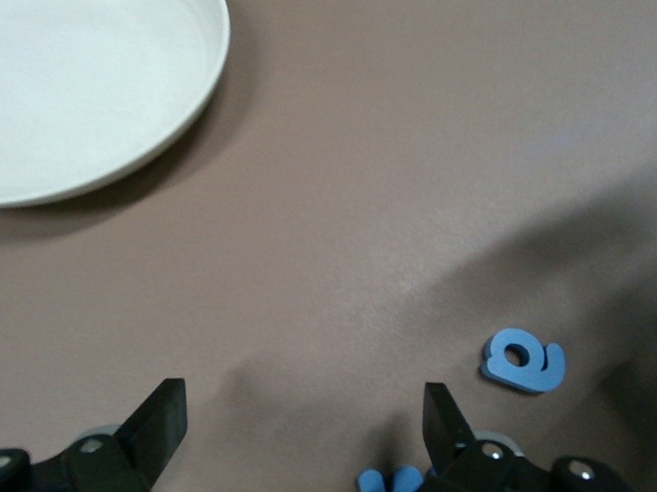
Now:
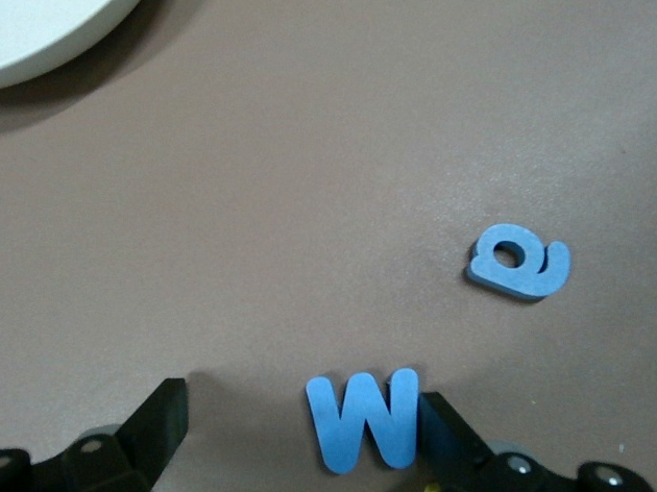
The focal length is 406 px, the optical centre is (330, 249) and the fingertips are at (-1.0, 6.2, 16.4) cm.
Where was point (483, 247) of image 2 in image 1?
[495, 349]
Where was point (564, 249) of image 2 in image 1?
[559, 350]
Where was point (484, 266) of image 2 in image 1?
[497, 365]
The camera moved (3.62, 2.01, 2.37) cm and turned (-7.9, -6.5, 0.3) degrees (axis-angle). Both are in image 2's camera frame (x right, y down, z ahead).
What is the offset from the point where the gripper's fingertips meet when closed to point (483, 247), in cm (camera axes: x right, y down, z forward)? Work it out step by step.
Same point in image 1: (495, 349)
Lens distortion: small
Without the rotation = (495, 349) rotated by (7.9, 6.5, -0.3) degrees = (547, 294)
Parallax in x = 547 - 483 = 64 px
Pixels from centre = 547 - 330 = 217 px
Depth = (focal length * move right - pixels from centre * move ahead) / parallax = (406 * 3.62 - 217 * 2.37) / 64 = (1469.72 - 514.29) / 64 = 955.43 / 64 = 14.9 cm
Right of the camera = (x - centre x) * depth / focal length = (483 - 330) * 14.9 / 406 = 5.6 cm
Down from the camera = (y - centre y) * depth / focal length = (247 - 249) * 14.9 / 406 = -0.1 cm
From the fingertips = (right, down, depth) - fingertips = (5.6, -0.1, 14.9) - (-1.0, 6.2, 16.4) = (6.6, -6.3, -1.5) cm
Would closing now pinch that exact spot? no
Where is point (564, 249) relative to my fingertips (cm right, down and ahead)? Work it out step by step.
Same point in image 1: (559, 350)
Lens distortion: small
Without the rotation = (559, 350) rotated by (7.9, 6.5, -0.3) degrees = (618, 296)
Parallax in x = 618 - 564 = 54 px
Pixels from centre = 618 - 330 = 288 px
Depth = (focal length * move right - pixels from centre * move ahead) / parallax = (406 * 3.62 - 288 * 2.37) / 54 = (1469.72 - 682.56) / 54 = 787.16 / 54 = 14.6 cm
Right of the camera = (x - centre x) * depth / focal length = (564 - 330) * 14.6 / 406 = 8.4 cm
Down from the camera = (y - centre y) * depth / focal length = (249 - 249) * 14.6 / 406 = 0.0 cm
From the fingertips = (right, down, depth) - fingertips = (8.4, 0.0, 14.6) - (-1.0, 6.2, 16.4) = (9.4, -6.2, -1.8) cm
Would closing now pinch that exact spot? no
